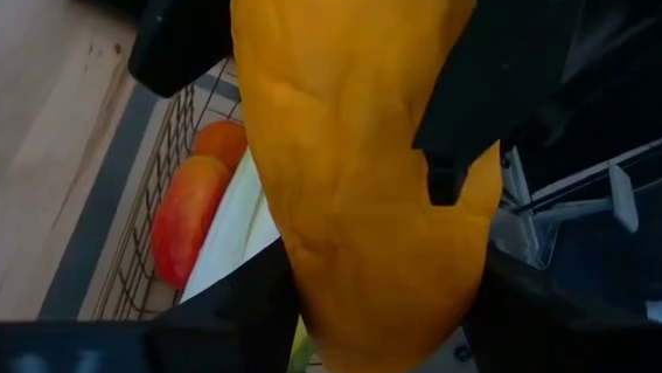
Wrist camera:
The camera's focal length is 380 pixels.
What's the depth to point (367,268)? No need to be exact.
8 cm
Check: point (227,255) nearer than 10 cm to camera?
no
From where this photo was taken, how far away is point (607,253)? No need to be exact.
163 cm
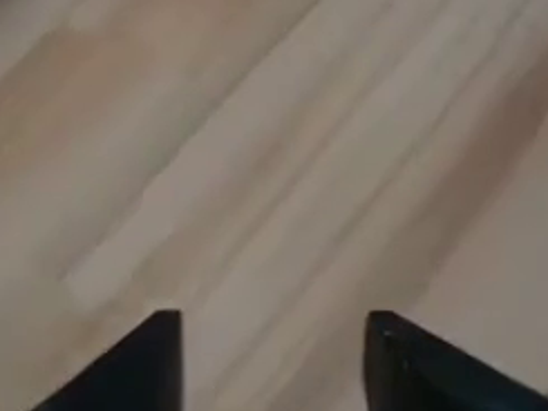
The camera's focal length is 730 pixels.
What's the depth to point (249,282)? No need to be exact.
36 cm
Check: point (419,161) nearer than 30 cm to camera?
no
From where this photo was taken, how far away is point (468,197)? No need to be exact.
41 cm
